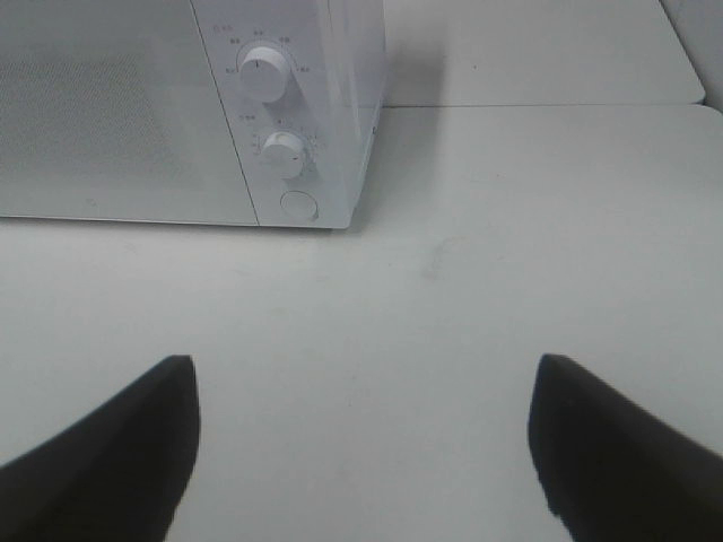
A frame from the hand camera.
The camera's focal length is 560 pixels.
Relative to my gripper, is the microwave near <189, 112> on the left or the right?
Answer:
Left, no doubt.
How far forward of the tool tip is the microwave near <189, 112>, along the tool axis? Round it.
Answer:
39 centimetres more.
